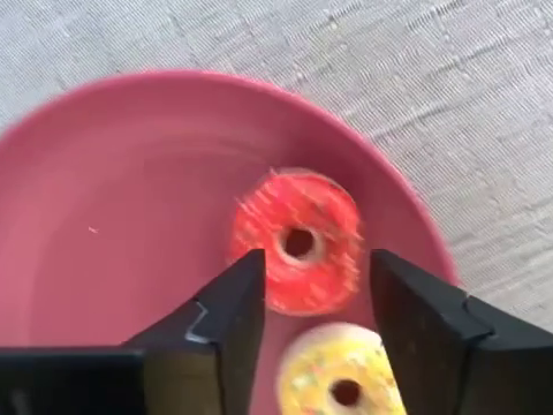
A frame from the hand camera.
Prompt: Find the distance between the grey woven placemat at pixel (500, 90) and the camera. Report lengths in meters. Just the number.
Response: 0.144

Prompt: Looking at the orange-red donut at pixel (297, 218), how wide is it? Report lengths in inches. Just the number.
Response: 1.9

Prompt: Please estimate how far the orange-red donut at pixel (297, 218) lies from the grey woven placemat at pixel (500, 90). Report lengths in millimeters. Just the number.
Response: 94

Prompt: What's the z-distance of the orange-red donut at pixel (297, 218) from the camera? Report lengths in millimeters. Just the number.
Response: 133

